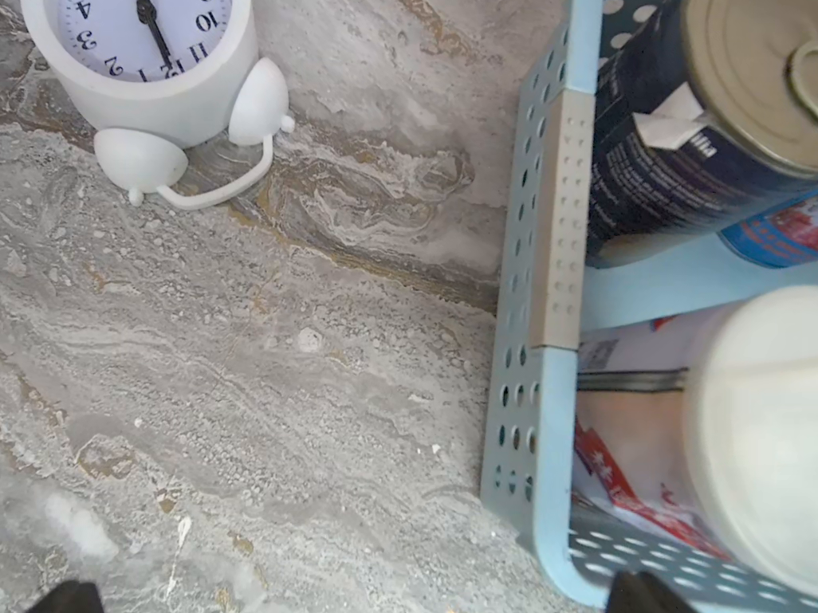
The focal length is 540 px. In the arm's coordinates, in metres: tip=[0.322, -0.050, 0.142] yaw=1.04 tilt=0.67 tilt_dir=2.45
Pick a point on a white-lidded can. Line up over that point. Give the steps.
White-lidded can: at (764, 421)
Going straight down, the gripper lands at: (314, 484)
Gap right in the image ≈ 0.093 m
Gap up in the image ≈ 0.028 m
Image right, in the arm's axes = (cos(yaw), sin(yaw)) = (cos(1.04), sin(1.04)) = (0.506, 0.862)
Image up, in the arm's axes = (-sin(yaw), cos(yaw)) = (-0.862, 0.506)
Move = gap right * image right + gap up * image up = 0.093 * (0.506, 0.862) + 0.028 * (-0.862, 0.506) = (0.023, 0.094) m
Target = tip + move = (0.322, -0.050) + (0.023, 0.094) = (0.345, 0.044) m
Distance to move = sqrt(0.023^2 + 0.094^2) = 0.097 m
Lined up before the move (within 0.02 m)? 0.097 >= 0.02, so no
